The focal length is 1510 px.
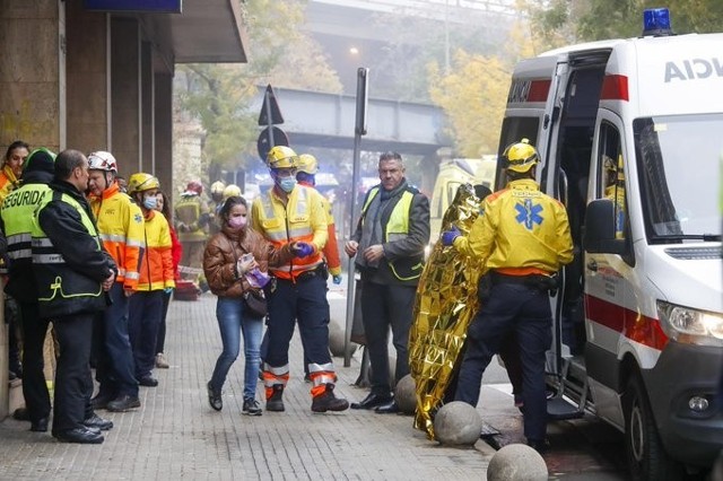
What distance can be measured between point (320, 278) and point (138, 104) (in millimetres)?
9202

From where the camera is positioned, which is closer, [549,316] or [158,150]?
[549,316]

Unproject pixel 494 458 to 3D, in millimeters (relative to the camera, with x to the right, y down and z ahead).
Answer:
(742, 1222, 8414)

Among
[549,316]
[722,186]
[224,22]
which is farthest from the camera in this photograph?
[224,22]

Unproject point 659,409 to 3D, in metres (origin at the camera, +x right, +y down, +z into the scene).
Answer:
(1.61, 0.91, 8.15)

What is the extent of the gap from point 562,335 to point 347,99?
49742 millimetres

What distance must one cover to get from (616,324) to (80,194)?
11.5ft

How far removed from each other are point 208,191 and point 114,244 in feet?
114

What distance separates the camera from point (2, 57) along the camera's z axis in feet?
41.3

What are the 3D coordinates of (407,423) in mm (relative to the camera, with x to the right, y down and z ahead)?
(340, 1362, 11172)

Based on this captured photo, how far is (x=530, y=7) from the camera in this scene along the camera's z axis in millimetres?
43375

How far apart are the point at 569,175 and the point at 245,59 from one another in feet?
50.8

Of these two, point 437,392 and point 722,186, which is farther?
point 437,392

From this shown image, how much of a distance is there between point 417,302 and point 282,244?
3.74 ft

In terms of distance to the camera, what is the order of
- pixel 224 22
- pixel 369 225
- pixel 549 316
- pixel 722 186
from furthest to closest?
pixel 224 22 > pixel 369 225 > pixel 549 316 > pixel 722 186

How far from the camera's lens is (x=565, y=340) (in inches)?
420

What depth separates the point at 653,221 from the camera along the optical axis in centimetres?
880

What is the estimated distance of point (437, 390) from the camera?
10602mm

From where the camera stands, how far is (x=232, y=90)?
4284 centimetres

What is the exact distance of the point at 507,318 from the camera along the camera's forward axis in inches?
393

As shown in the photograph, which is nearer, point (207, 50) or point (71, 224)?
point (71, 224)

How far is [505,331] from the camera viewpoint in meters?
10.1

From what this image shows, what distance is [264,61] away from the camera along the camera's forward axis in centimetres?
4350
